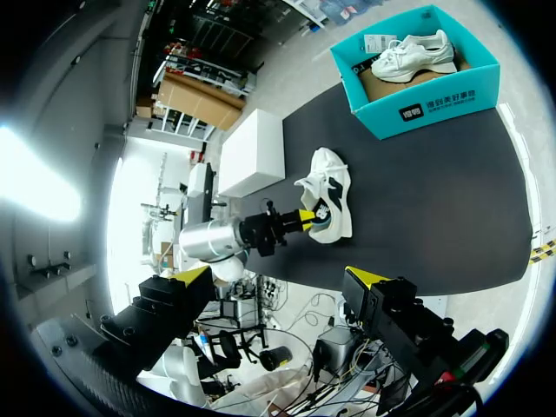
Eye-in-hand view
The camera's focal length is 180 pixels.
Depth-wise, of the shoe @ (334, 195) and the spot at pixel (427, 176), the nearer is the spot at pixel (427, 176).
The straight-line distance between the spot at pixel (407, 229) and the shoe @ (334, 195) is 212mm.
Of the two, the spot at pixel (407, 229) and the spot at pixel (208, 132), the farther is the spot at pixel (208, 132).
